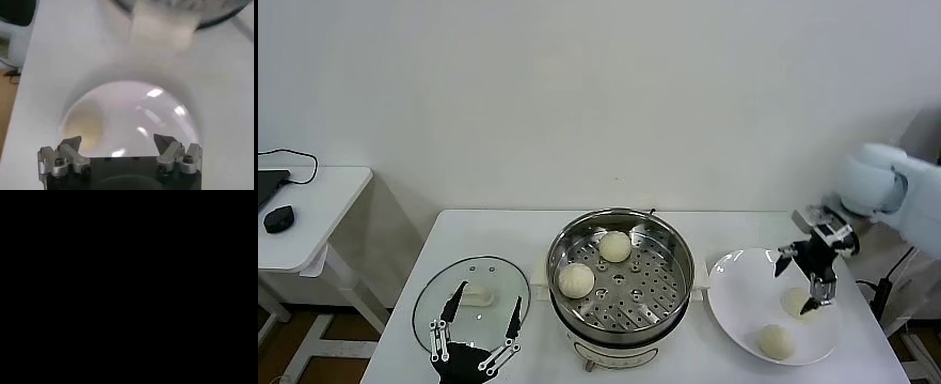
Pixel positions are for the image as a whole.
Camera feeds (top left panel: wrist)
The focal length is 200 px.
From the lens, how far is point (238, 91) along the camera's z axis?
0.476 meters

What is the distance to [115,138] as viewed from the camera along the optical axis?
440 mm

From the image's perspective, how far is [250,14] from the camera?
0.481m

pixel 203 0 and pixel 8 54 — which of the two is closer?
pixel 203 0

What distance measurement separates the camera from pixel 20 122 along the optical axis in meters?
0.423

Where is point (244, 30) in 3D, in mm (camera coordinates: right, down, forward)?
(273, -151, 479)

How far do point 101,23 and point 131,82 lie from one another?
0.153 meters

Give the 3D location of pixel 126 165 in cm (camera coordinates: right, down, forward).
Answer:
(-0.1, 5.7, 16.0)

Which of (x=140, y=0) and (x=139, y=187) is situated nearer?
(x=139, y=187)

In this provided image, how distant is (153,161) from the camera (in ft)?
0.550

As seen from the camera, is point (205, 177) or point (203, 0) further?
point (205, 177)

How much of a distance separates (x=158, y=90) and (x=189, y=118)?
3.61 inches

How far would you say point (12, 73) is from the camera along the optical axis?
3.286 ft

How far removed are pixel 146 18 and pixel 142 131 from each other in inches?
10.41

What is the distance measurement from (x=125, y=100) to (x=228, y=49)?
0.270m

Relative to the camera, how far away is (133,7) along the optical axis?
0.847 feet

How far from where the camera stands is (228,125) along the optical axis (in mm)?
472
